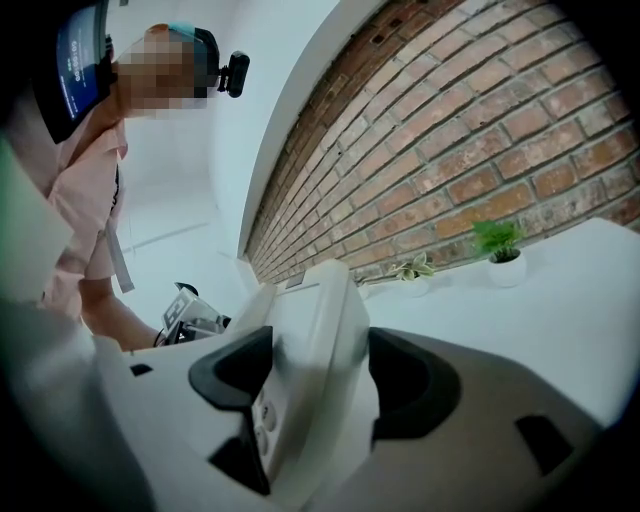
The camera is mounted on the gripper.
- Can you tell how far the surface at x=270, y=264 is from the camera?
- 128 cm
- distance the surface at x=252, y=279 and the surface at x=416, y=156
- 216 cm
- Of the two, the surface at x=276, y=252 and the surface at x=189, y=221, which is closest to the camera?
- The surface at x=276, y=252
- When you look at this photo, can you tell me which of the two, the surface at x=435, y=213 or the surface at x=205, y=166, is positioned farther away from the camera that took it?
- The surface at x=205, y=166
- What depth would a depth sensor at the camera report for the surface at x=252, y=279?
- 200 cm
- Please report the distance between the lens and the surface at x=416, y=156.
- 27 cm
